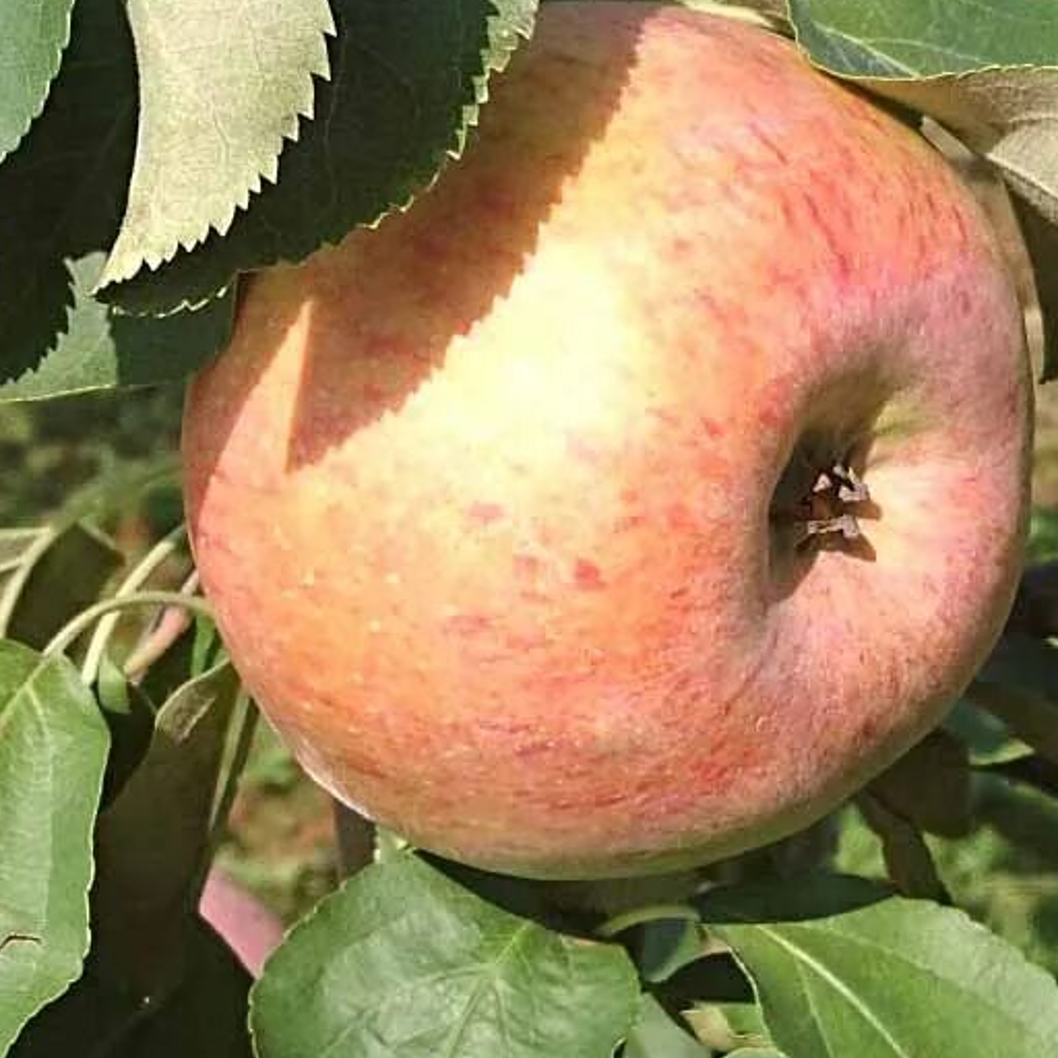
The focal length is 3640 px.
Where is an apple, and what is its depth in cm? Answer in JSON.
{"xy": [625, 459], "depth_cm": 32.0}
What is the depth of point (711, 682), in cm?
32.8
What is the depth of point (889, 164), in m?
0.340
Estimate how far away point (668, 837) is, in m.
0.338
